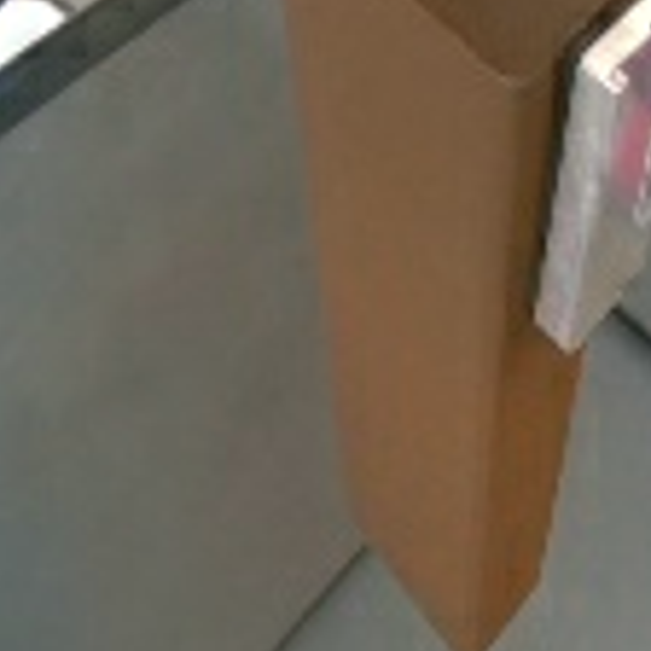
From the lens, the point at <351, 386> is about 19 centimetres away.
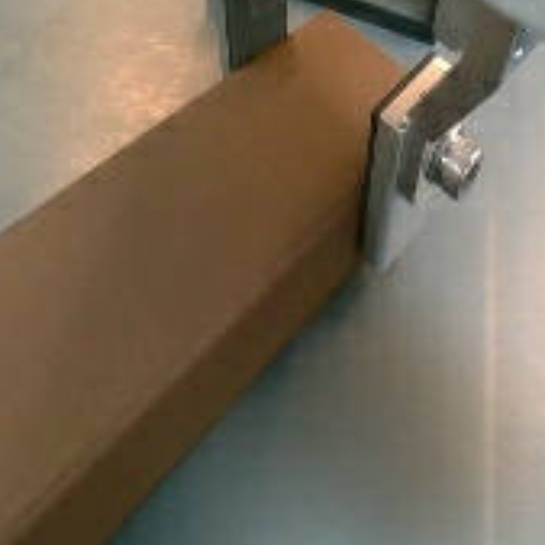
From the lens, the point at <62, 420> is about 10 centimetres away.
